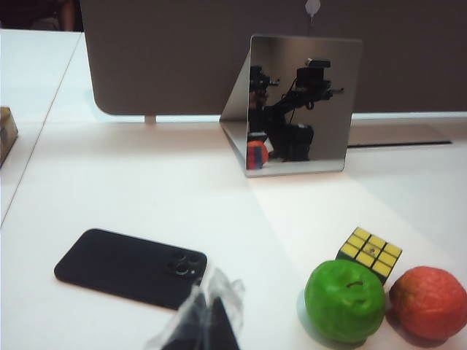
<question>Which of the apple at pixel (344, 293) or the fruit at pixel (428, 299) is nearest the gripper's fingertips?
(A) the fruit
(B) the apple</question>
<answer>B</answer>
<question>Side offset from my fingertips to the phone at pixel (136, 269)?
(A) right 11.3 cm
(B) left 11.3 cm</question>
<answer>B</answer>
<question>how far do the fingers have to go forward to get to the phone at pixel (136, 269)
(A) 22.1 cm
(B) 33.3 cm
(C) 50.2 cm</question>
<answer>A</answer>
